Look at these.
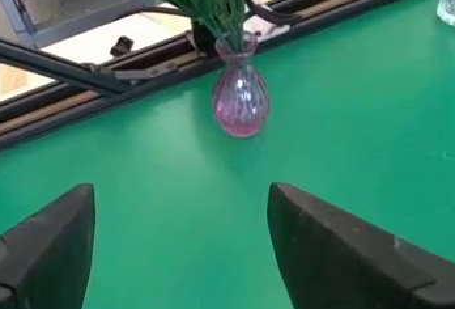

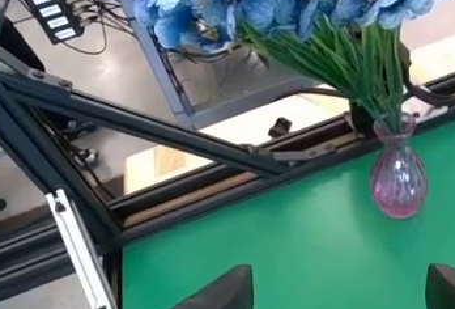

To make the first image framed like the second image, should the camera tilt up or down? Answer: up
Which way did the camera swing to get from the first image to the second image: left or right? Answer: left
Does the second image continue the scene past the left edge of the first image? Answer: yes
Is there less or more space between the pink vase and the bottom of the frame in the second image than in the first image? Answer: less
